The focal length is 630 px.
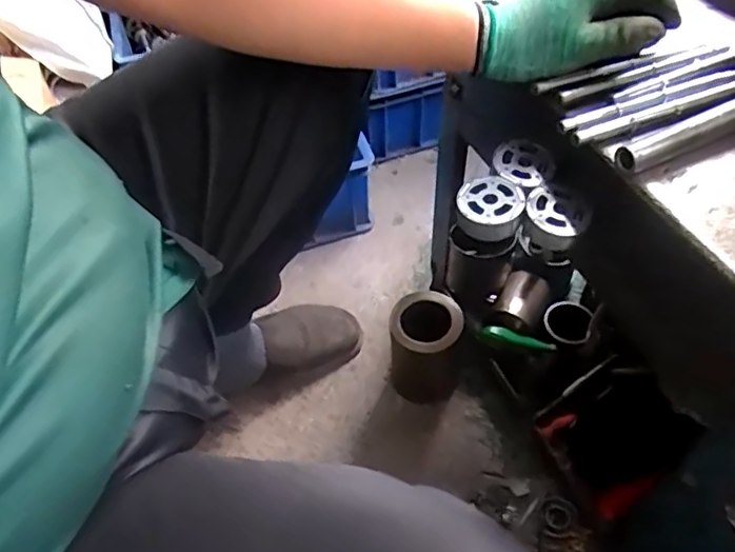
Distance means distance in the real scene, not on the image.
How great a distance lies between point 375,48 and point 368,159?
45.6 centimetres

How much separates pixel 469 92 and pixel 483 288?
33.8cm

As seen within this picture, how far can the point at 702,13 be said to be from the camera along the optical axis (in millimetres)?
605

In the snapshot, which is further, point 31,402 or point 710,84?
point 710,84

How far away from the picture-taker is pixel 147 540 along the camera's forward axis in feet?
1.017

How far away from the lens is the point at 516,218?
49.8cm

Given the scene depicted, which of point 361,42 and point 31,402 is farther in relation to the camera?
point 361,42

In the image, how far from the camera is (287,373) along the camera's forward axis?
33.12 inches

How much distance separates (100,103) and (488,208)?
318 mm

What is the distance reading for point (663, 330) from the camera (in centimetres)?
47.3

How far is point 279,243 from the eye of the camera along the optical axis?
2.342 ft

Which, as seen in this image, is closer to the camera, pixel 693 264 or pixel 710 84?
pixel 693 264

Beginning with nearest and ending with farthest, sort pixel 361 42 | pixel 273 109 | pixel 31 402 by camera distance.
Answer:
1. pixel 31 402
2. pixel 361 42
3. pixel 273 109

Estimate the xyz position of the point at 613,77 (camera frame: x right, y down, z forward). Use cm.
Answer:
(19.6, -15.8, 50.0)

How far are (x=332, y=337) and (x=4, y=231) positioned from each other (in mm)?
610

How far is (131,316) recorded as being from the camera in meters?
0.343

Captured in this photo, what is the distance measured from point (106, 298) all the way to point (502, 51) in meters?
0.356

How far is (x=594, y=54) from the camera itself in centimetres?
49.0

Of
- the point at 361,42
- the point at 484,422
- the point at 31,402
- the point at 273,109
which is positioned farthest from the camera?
the point at 484,422

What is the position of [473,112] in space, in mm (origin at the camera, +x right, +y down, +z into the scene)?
(109, -169, 647)

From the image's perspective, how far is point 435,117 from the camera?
1076mm

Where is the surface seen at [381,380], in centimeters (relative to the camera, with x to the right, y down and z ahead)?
(1.9, 14.2, 84.7)

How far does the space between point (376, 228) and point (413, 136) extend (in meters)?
0.203
